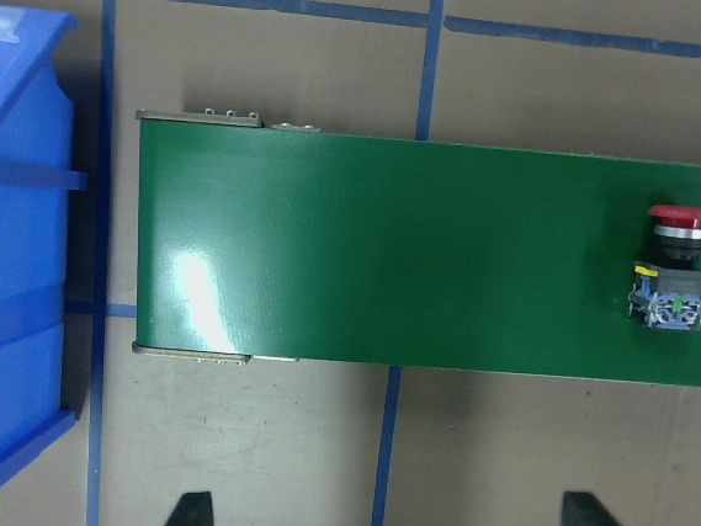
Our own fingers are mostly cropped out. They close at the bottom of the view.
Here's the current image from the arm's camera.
How far should the hand move laterally to line up with the red-capped button, in cm? Answer: About 19.4 centimeters right.
How far above or below the gripper's pointing line does the red-capped button sit in the in-hand camera, in cm? Answer: 8.6 centimeters up in the tool frame.
How far does the arm still need to advance before the fingertips are even with the red-capped button, in cm? Answer: Still 21.7 centimeters.
